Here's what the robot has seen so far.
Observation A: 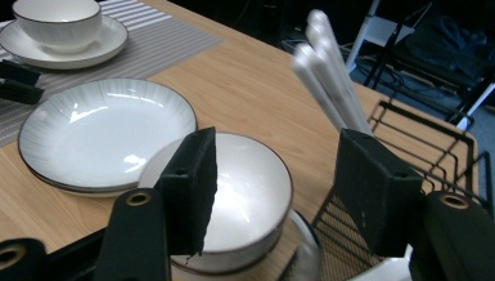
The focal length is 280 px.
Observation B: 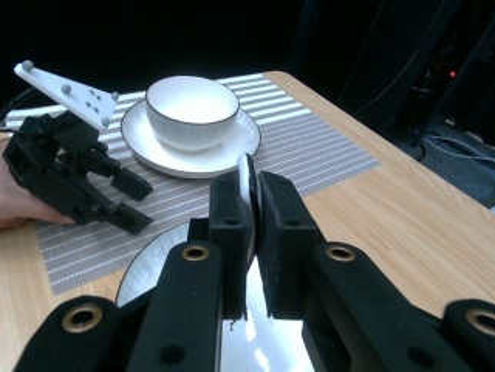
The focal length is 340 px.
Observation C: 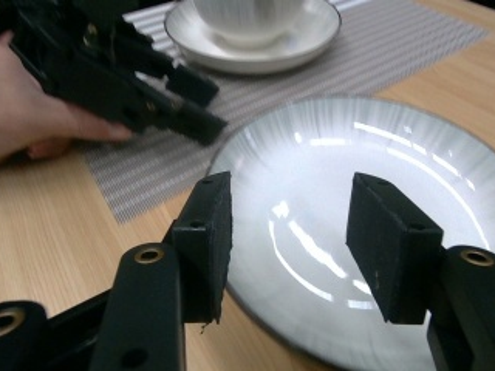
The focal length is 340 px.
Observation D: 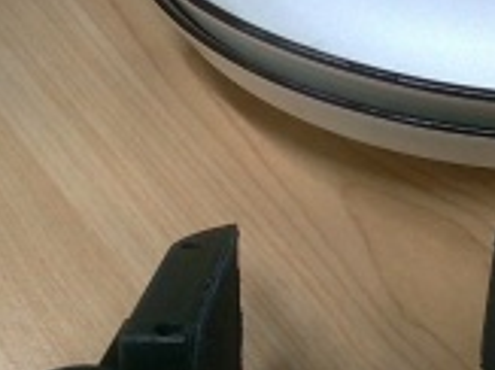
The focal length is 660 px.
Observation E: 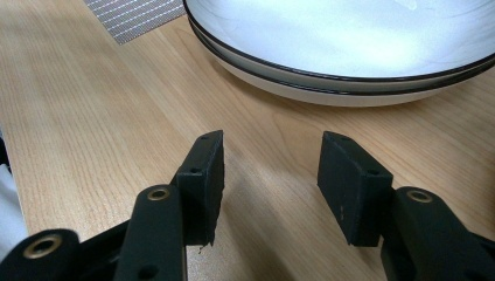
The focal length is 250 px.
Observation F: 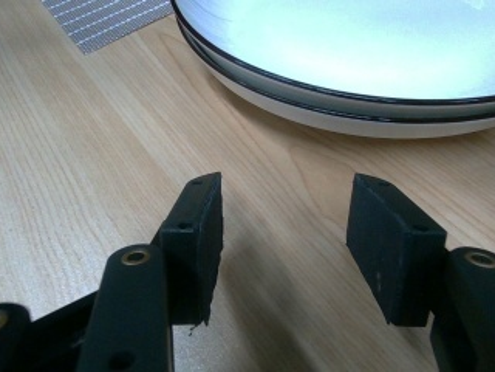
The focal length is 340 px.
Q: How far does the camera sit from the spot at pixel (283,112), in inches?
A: That's 4.5 inches.
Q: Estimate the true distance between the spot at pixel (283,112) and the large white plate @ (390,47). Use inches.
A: It comes to 2.9 inches.
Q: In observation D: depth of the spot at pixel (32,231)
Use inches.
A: Estimated at 5.6 inches.
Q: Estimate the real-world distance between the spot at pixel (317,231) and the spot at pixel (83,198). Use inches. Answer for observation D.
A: Roughly 2.0 inches in a straight line.
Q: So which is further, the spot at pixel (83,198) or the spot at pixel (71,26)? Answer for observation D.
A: Looks like the spot at pixel (71,26).
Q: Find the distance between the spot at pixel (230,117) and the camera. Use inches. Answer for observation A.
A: Looks like 16.0 inches.
